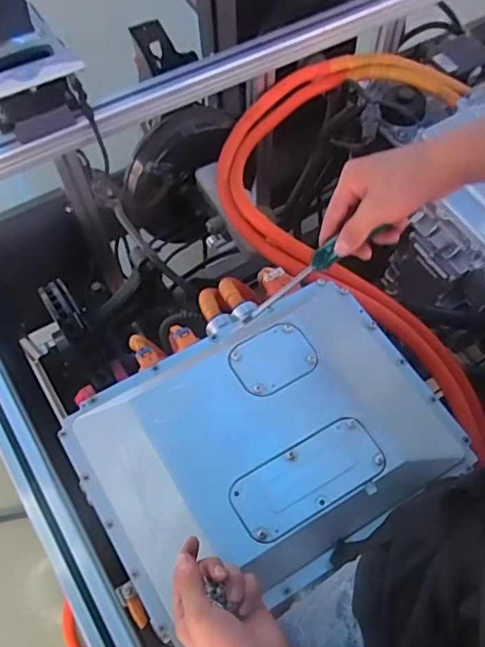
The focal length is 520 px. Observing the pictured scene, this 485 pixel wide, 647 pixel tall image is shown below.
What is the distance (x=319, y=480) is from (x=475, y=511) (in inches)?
7.34

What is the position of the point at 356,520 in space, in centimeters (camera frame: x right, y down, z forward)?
(12.2, 20.9, 51.7)

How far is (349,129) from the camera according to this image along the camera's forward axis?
1.01 meters

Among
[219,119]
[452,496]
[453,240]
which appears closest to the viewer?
[452,496]

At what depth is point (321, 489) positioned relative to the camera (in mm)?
526

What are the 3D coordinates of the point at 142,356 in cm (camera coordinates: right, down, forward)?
(-12.4, 4.7, 66.3)

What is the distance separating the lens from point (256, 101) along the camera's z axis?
3.267ft

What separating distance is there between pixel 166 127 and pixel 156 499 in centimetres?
67.9

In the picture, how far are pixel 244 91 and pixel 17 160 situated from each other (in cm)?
41.8

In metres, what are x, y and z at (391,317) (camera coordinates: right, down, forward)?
(0.202, -0.003, 0.702)

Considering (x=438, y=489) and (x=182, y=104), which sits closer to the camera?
(x=438, y=489)

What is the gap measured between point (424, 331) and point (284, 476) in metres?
0.30

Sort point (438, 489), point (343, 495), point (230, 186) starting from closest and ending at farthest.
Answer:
point (438, 489) → point (343, 495) → point (230, 186)

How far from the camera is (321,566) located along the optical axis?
495 mm

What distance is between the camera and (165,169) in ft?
3.15

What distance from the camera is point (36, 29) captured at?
2.658ft

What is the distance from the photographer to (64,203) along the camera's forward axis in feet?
3.23

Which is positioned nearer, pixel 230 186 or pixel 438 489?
pixel 438 489

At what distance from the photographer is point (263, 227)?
2.673 ft

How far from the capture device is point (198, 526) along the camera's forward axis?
0.51 meters

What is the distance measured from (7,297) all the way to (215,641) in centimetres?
99.9

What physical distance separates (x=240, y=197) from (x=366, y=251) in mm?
371

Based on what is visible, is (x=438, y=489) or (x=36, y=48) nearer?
(x=438, y=489)
